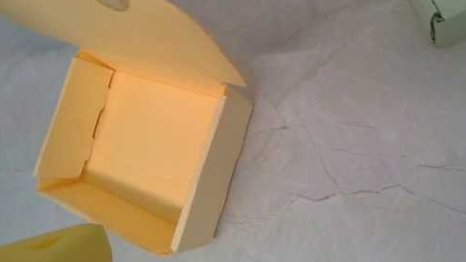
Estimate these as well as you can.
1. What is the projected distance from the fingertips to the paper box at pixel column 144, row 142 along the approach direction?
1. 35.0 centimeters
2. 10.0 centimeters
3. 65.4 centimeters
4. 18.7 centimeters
4
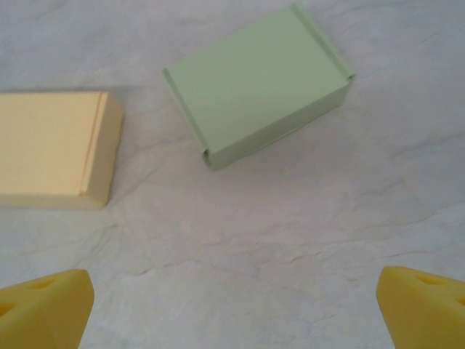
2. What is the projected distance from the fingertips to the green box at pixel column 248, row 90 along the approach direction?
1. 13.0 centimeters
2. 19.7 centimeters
2
